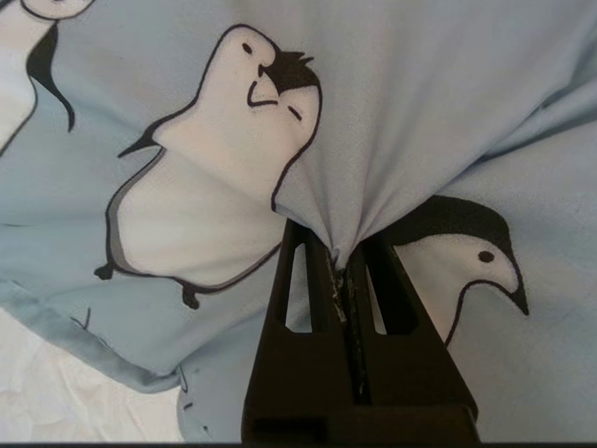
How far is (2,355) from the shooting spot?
0.807 metres

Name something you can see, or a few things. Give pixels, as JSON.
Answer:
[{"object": "penguin pillow", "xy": [405, 97]}]

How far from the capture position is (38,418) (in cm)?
74.3

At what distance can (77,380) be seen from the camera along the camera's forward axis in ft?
2.317

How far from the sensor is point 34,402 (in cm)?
75.2

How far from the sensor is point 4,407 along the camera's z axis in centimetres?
78.9

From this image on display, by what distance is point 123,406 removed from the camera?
25.85 inches

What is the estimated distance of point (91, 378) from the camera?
0.693 meters
